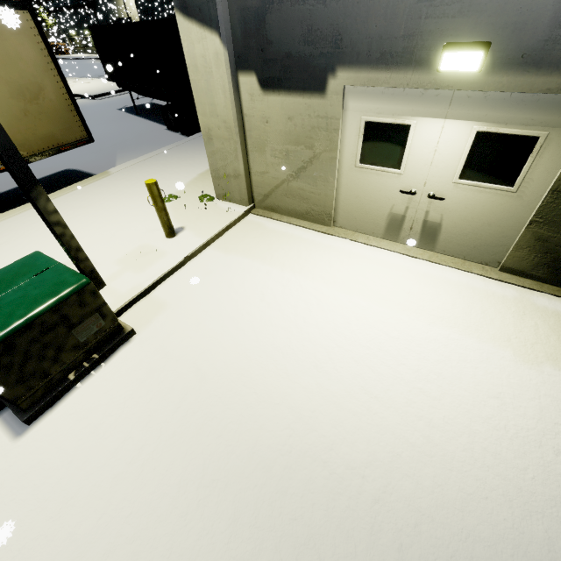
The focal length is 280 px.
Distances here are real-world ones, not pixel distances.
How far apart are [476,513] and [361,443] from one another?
106cm

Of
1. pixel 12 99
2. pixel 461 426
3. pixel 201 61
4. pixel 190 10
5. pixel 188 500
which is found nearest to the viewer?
pixel 188 500

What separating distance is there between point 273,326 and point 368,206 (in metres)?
2.95

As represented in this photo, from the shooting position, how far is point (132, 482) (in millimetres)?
2795

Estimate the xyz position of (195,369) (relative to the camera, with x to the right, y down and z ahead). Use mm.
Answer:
(-1111, 1169, 3686)

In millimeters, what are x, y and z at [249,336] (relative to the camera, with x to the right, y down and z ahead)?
(-445, 796, 4012)

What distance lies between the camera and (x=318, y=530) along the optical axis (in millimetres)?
2465

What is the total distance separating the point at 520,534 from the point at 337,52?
5.78 meters

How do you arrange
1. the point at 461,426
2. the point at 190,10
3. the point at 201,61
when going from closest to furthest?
the point at 461,426 → the point at 190,10 → the point at 201,61

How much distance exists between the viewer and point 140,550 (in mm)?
2428

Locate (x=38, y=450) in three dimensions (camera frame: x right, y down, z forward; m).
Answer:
(-2.64, 1.85, 3.06)

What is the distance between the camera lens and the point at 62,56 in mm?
51281

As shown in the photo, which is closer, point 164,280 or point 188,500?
point 188,500

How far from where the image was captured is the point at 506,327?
12.9 feet

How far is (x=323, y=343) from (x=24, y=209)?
8.06 meters

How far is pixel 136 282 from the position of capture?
15.6 feet

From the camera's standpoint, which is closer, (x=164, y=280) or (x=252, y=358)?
(x=252, y=358)

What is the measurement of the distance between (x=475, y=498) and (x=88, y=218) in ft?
26.6

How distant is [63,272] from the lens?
3.50m

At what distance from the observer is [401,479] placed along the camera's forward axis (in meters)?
2.71

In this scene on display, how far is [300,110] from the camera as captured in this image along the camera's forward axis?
4766mm

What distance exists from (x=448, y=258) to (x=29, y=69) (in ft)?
31.7
